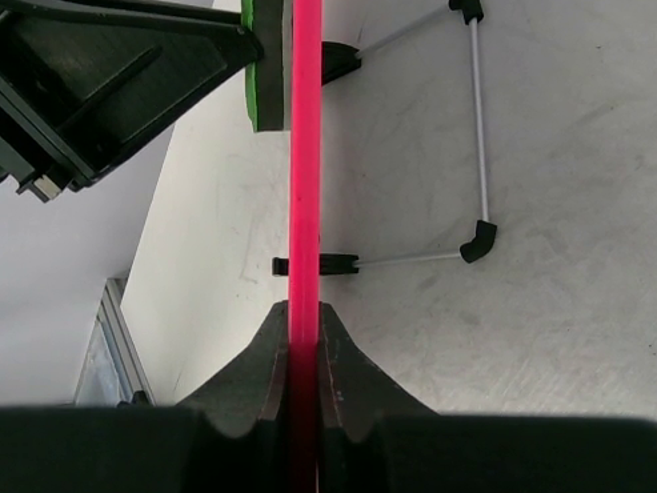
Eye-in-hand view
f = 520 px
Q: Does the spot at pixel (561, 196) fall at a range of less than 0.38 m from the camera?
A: Yes
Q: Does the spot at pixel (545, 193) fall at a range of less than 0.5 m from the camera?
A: Yes
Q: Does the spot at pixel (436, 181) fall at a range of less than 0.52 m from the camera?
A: Yes
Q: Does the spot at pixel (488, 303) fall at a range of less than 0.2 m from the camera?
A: No
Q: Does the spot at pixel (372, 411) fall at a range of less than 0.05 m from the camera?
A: No
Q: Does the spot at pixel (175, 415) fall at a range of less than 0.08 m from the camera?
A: Yes
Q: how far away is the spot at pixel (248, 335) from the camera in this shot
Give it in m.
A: 0.47 m
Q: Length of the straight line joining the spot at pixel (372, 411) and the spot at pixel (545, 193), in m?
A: 0.22 m
